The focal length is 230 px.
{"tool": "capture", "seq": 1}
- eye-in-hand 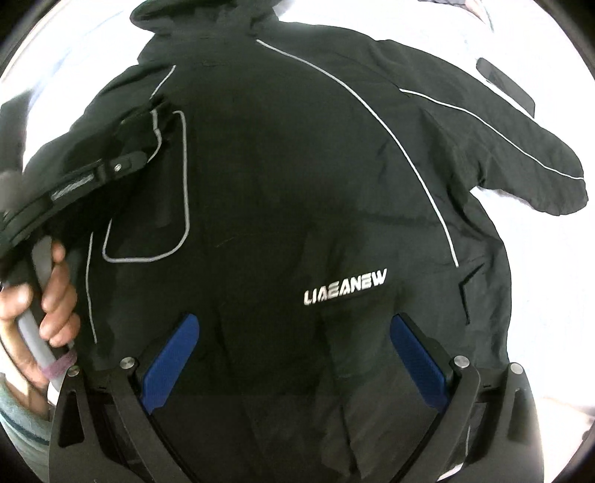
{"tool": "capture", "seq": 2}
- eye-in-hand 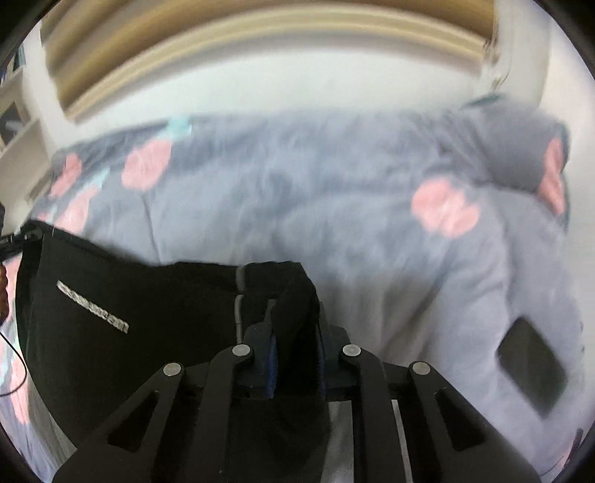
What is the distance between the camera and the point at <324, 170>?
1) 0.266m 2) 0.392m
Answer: 2) 0.392m
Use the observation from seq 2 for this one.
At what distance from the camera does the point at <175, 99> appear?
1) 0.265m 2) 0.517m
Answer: 2) 0.517m
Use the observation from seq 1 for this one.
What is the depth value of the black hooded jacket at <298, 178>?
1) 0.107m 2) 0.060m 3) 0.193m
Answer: 3) 0.193m
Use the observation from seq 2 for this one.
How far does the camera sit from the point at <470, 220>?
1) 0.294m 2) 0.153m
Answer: 1) 0.294m
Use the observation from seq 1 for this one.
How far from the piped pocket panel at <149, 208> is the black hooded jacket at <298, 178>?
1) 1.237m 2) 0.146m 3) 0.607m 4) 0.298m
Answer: 2) 0.146m
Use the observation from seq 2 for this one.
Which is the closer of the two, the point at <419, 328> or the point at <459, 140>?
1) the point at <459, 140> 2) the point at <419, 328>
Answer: 2) the point at <419, 328>
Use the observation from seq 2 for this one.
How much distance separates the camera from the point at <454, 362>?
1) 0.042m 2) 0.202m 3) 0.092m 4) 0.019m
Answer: 2) 0.202m
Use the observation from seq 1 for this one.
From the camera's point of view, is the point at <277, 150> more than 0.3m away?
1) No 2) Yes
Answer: 1) No
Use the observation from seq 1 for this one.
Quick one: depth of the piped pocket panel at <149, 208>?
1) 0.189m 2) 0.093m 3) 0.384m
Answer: 1) 0.189m
